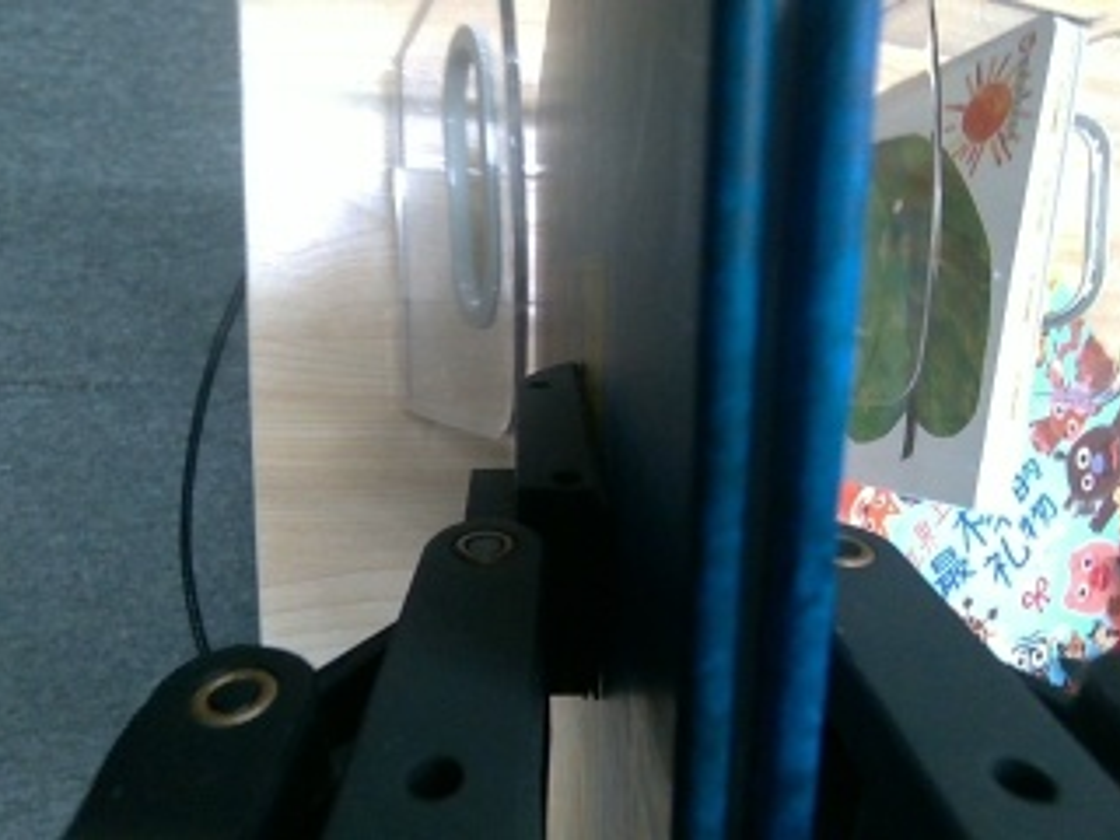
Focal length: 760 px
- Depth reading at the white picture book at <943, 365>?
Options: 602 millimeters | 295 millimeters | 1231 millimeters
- 295 millimeters
